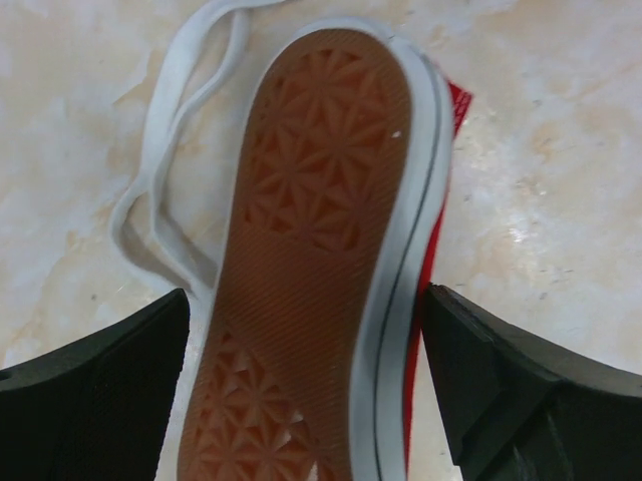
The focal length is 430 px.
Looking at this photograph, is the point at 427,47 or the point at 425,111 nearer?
the point at 425,111

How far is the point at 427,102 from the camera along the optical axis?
114 millimetres

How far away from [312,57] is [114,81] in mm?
88

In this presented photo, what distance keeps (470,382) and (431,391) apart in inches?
3.64

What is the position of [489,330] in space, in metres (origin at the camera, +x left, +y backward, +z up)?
(-0.038, -0.100, -0.021)

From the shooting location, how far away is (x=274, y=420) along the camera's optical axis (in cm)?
12.9

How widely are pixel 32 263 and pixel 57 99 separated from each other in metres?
0.068

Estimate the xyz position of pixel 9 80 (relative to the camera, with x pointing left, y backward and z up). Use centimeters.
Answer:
(12.2, -16.5, 6.3)

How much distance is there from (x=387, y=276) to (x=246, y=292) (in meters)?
0.044

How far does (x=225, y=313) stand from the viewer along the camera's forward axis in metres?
0.138

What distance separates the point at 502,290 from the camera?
0.181 metres

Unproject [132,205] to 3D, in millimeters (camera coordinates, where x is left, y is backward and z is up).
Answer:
(76, -173, 14)

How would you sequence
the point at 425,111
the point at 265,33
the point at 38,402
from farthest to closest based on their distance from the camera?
1. the point at 265,33
2. the point at 425,111
3. the point at 38,402

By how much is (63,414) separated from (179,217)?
0.354 feet

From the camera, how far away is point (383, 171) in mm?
115

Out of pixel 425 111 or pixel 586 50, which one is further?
pixel 586 50

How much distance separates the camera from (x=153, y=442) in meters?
0.115

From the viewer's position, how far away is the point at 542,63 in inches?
6.61

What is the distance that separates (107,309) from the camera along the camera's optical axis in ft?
0.589

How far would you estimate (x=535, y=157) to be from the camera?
0.173m

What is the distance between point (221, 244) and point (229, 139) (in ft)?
0.137

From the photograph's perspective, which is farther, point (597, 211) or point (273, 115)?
point (597, 211)

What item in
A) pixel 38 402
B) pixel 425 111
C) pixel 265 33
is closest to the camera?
pixel 38 402
